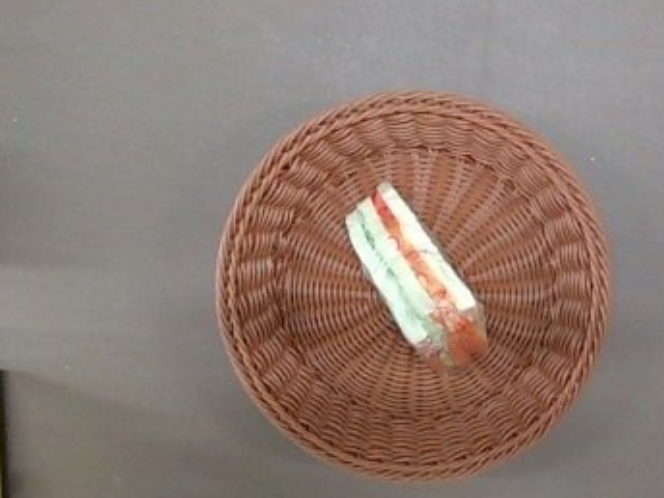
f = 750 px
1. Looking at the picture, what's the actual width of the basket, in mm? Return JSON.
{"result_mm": 292}
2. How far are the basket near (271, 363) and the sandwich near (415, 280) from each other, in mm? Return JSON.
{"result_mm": 156}
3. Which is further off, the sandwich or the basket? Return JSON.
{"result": "basket"}
